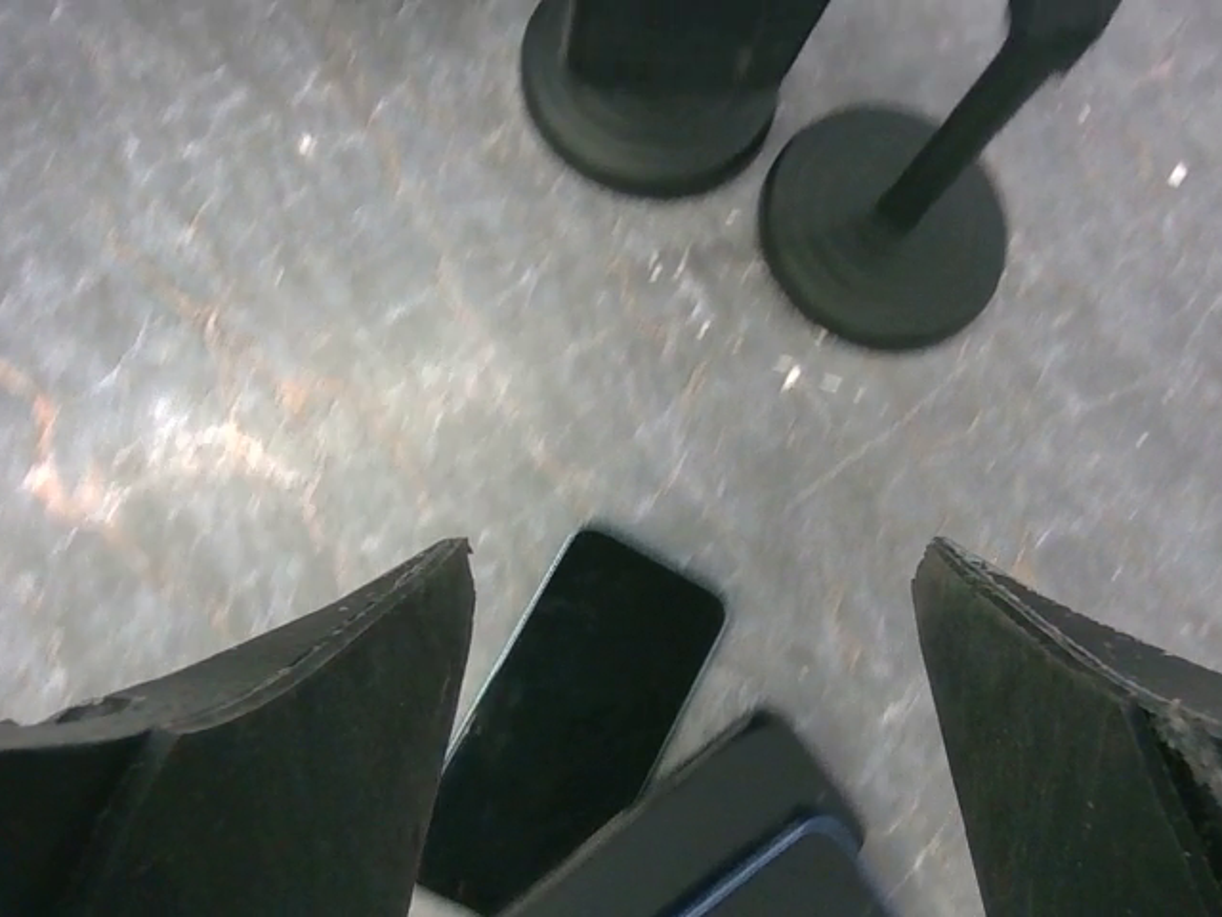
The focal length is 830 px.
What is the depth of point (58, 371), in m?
0.306
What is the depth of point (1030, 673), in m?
0.098
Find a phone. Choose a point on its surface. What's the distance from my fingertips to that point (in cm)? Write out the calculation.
Where the fingertips would meet: pixel (693, 554), depth ≈ 15.0 cm
Phone: pixel (590, 682), depth ≈ 31.0 cm
Forward = object depth − fingertip depth = 31.0 − 15.0 = 16.0 cm
Right of the fingertips ≈ -4.0 cm
Down from the fingertips ≈ 6.7 cm
Total distance = √(forward² + right² + down²) = √(16.0² + (-4.0)² + 6.7²) = 17.8 cm
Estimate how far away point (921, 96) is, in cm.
38.4
